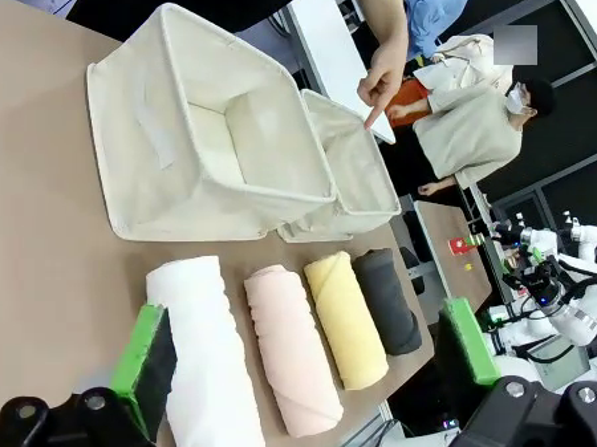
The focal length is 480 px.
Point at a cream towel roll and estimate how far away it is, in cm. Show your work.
Position in the image: (295, 362)
Endpoints: (262, 359), (322, 341)
Size in pixels = √((322 − 262)² + (359 − 341)²) = 63 px
Actual size ≈ 7.6 cm
Distance = focal length × actual size / size in pixels = 480 × 7.6 / 63 = 57.9 cm
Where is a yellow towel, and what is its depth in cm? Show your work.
Position in the image: (340, 303)
Endpoints: (324, 259), (370, 385)
Size in pixels = √((370 − 324)² + (385 − 259)²) = 134 px
Actual size ≈ 20.7 cm
Distance = focal length × actual size / size in pixels = 480 × 20.7 / 134 = 74.1 cm
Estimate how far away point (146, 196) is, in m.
0.455
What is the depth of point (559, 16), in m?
3.479
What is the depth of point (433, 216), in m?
2.139
